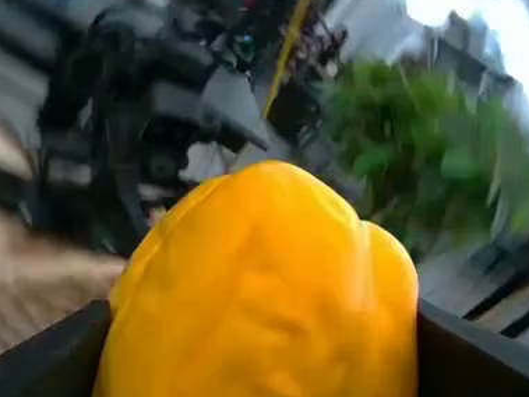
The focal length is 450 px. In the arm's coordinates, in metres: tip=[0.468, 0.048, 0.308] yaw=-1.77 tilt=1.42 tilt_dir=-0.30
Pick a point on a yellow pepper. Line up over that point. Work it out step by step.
Yellow pepper: at (257, 327)
Where the gripper would land: (262, 315)
Error right in the picture ~ -0.011 m
Error up in the picture ~ -0.021 m
Picture right, in the arm's axes = (cos(yaw), sin(yaw)) = (cos(-1.77), sin(-1.77)) = (-0.198, -0.980)
Picture up, in the arm's axes = (-sin(yaw), cos(yaw)) = (0.980, -0.198)
Move = error right * picture right + error up * picture up = -0.011 * (-0.198, -0.980) + (-0.021) * (0.980, -0.198) = (-0.018, 0.015) m
Goal = tip + move = (0.468, 0.048) + (-0.018, 0.015) = (0.450, 0.063) m
Length of the move = sqrt((-0.018)**2 + 0.015**2) = 0.023 m
Lined up before moving (within 0.02 m)? 0.023 >= 0.02, so no
